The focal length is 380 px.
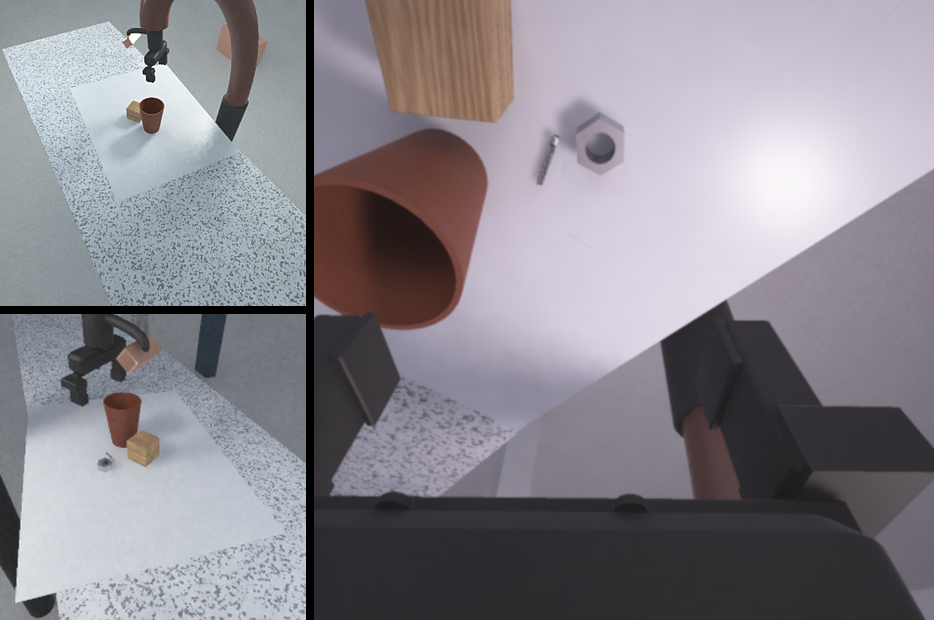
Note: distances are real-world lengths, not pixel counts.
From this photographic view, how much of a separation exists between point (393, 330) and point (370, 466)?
0.908 feet

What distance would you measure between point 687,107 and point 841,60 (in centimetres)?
7.4

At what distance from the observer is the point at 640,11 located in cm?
17.6

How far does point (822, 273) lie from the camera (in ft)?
3.711

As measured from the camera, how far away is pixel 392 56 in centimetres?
14.1

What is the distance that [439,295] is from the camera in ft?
0.584

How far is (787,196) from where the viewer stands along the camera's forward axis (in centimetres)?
24.2

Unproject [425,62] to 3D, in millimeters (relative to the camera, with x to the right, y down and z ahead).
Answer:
(-80, -99, 144)

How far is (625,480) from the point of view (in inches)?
77.59

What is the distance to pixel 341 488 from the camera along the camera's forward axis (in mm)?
498

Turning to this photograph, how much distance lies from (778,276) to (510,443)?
1.073 meters

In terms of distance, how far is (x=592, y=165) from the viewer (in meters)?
0.208

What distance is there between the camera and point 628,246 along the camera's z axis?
0.850 ft

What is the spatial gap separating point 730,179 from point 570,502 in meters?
0.215

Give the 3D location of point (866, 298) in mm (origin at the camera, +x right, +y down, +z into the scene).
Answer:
(712, -33, 1203)

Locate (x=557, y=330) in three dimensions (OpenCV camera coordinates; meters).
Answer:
(-0.057, 0.018, 0.310)
